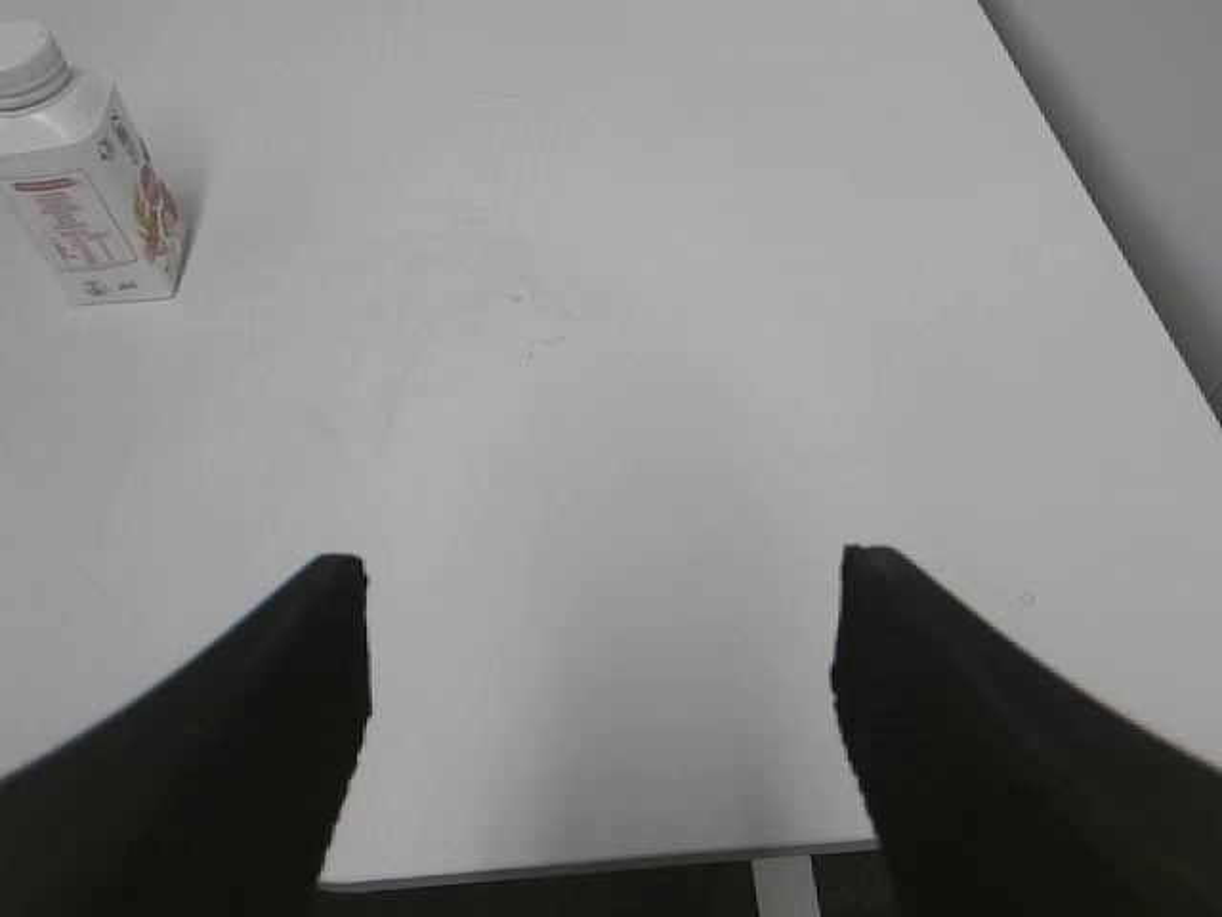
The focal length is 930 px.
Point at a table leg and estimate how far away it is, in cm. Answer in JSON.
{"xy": [783, 887], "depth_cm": 32.7}
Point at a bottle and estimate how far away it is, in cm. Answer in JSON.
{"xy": [92, 199], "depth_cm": 41.3}
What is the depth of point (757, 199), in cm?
51.5
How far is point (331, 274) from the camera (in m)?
0.481
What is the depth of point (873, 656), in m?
0.107
